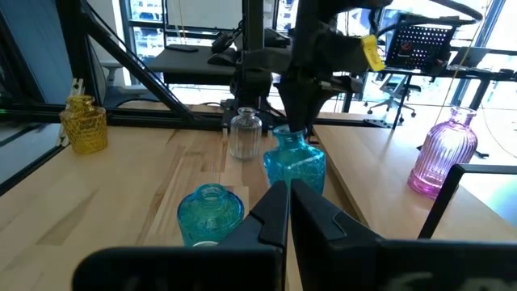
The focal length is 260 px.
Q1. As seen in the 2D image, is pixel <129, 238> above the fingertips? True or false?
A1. false

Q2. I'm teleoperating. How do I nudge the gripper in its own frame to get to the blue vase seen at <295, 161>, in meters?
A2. 0.031 m to the right, 0.083 m down, 0.218 m forward

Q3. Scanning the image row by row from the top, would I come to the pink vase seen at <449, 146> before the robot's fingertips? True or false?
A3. true

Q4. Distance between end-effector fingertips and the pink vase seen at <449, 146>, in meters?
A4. 0.346 m

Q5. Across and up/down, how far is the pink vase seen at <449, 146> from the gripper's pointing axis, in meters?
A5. 0.243 m to the right, 0.070 m down

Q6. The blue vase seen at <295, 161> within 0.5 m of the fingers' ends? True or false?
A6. true

